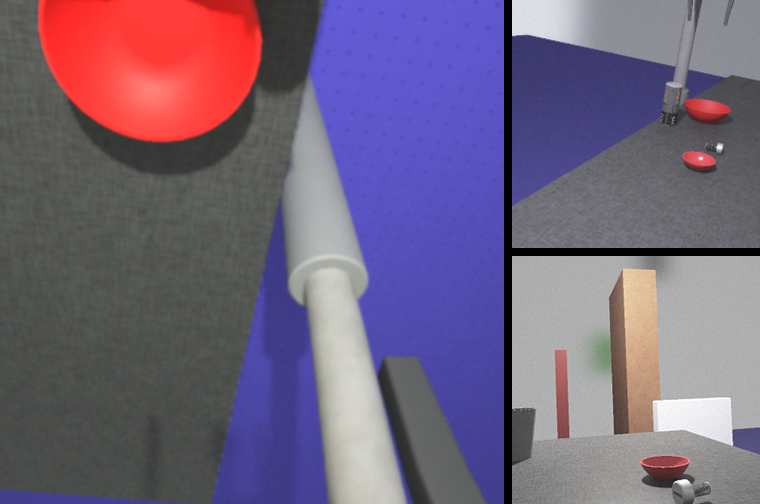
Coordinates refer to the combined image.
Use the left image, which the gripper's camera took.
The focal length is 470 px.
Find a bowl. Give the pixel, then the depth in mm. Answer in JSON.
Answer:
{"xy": [150, 28], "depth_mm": 365}

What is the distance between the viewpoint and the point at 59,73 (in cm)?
34.5

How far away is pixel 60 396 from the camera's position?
0.733m

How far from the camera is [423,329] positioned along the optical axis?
66.03 inches

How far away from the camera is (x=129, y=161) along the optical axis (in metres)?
0.455

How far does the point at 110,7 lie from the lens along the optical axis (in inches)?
13.88

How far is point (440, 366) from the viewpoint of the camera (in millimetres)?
1816

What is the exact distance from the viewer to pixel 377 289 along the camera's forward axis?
1.542m

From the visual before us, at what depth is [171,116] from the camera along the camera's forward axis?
0.390m
